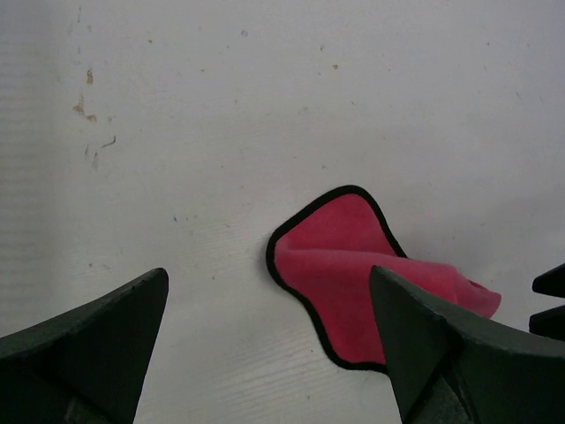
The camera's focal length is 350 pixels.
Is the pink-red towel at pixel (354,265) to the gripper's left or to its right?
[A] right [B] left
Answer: A
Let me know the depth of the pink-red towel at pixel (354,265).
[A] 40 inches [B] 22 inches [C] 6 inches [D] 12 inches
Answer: D
